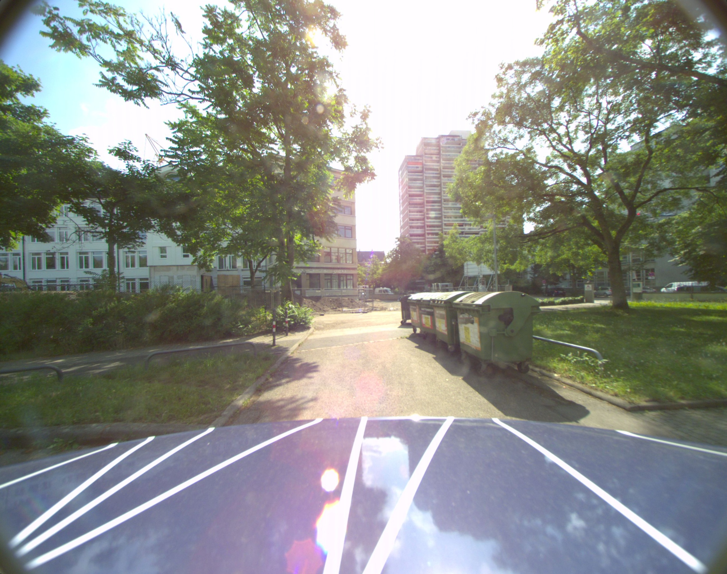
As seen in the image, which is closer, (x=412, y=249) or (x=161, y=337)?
(x=161, y=337)

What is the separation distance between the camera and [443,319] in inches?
242

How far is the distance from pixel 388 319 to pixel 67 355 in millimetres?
14294

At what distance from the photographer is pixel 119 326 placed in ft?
25.9

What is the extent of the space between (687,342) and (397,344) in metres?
7.28

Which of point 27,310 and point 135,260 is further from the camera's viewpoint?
point 135,260

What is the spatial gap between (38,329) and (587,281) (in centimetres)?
6548

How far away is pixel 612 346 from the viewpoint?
20.6 feet

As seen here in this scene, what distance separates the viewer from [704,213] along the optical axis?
44.9 ft

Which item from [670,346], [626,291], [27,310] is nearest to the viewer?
[670,346]

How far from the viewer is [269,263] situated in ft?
130

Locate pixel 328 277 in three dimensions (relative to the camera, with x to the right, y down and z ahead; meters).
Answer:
(-6.77, -2.37, 47.12)

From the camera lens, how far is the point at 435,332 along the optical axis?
6512 mm

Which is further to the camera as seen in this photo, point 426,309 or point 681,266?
point 681,266

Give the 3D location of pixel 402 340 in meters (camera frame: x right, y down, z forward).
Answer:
(1.37, 1.86, 9.42)

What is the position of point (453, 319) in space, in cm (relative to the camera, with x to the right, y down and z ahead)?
(178, 60, 512)

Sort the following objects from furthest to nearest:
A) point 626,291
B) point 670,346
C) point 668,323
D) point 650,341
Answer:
point 626,291, point 668,323, point 650,341, point 670,346

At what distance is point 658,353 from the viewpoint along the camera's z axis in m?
5.54

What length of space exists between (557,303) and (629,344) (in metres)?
15.2

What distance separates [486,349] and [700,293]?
2606 cm

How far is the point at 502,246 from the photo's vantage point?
15.1 m

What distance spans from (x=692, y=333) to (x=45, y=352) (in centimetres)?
1836

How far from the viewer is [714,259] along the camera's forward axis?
12.0 m
